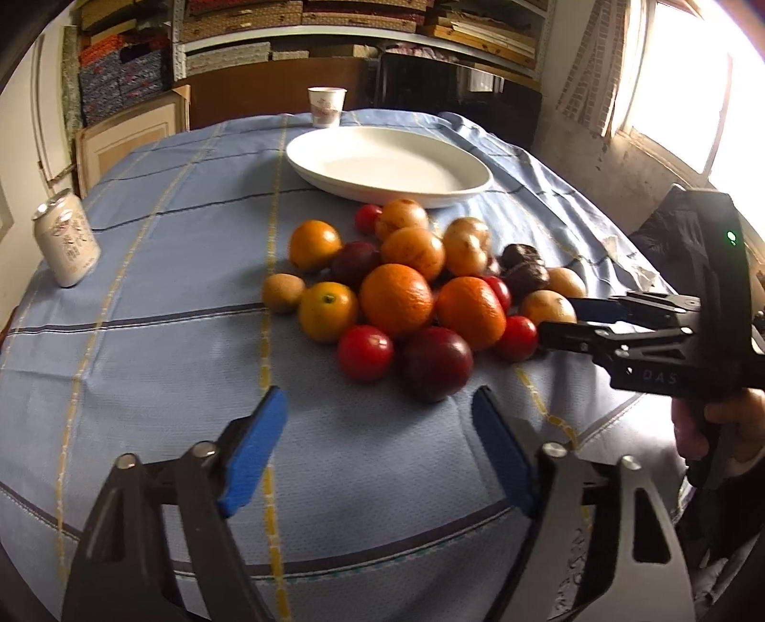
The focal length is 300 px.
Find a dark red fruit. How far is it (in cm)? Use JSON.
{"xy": [436, 359], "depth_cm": 14.0}
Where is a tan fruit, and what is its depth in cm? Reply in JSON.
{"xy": [282, 290], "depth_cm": 17.6}
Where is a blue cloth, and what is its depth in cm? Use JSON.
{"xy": [397, 523], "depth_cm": 10.5}
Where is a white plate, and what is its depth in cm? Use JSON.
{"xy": [365, 165], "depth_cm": 35.6}
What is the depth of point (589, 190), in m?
1.185
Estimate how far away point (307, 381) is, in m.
0.157
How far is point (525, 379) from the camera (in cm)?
16.8
